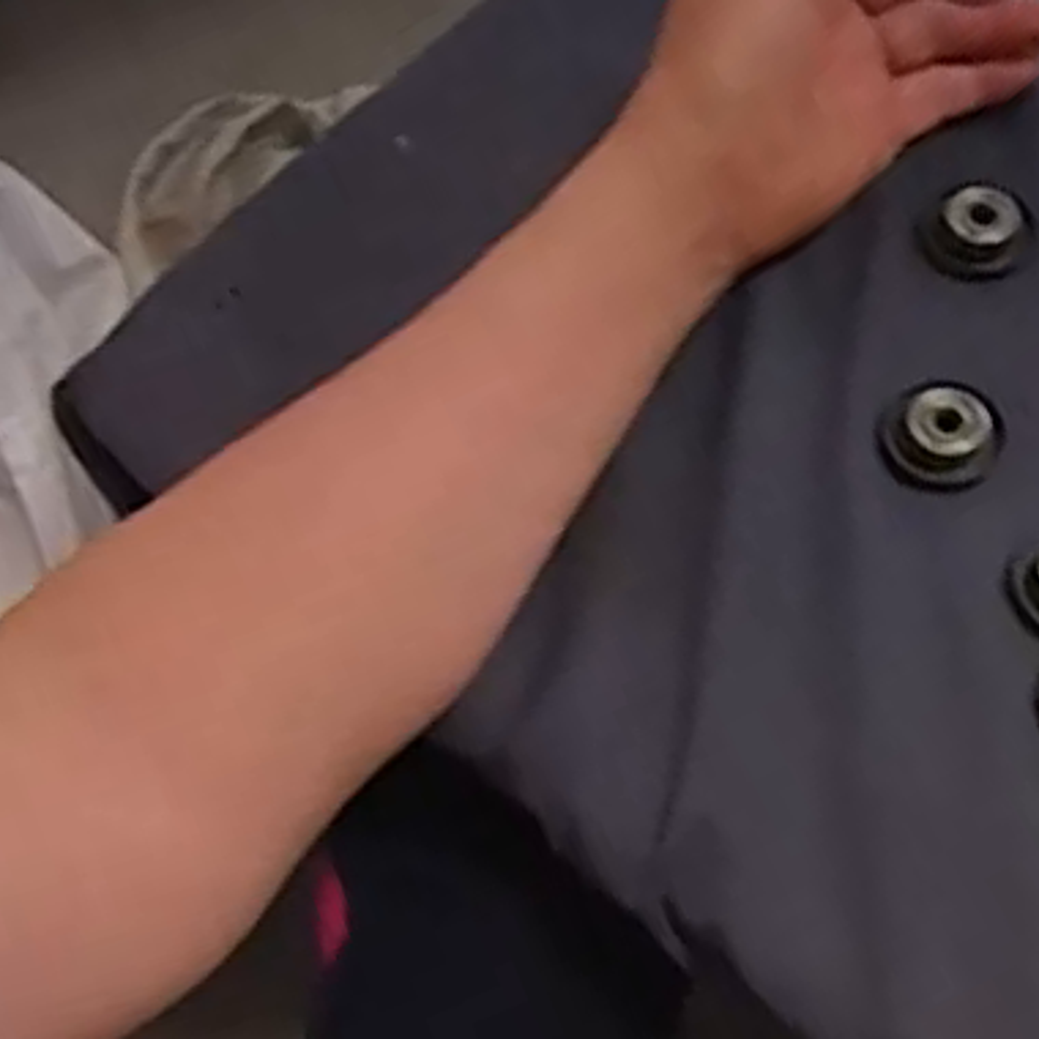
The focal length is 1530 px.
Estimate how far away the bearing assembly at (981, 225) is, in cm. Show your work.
Edges: (919, 229), (1029, 229)
Actual size ≈ 3.2 cm
Size in the image = 1029 - 919 = 110 px
Distance from the camera = focal length × actual size / size in the image = 1530 × 3.2 / 110 = 44.5 cm
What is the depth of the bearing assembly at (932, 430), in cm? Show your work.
Edges: (879, 436), (1001, 436)
Actual size ≈ 3.4 cm
Size in the image = 1001 - 879 = 122 px
Distance from the camera = focal length × actual size / size in the image = 1530 × 3.4 / 122 = 42.6 cm
